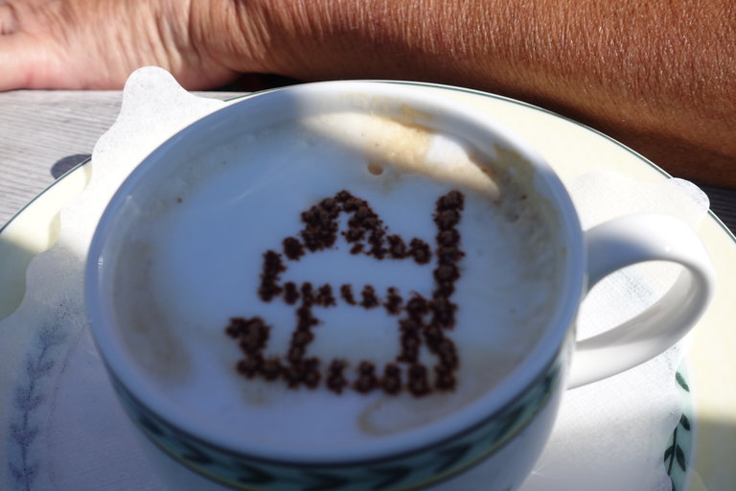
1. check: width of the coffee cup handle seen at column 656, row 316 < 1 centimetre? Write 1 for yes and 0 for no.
0
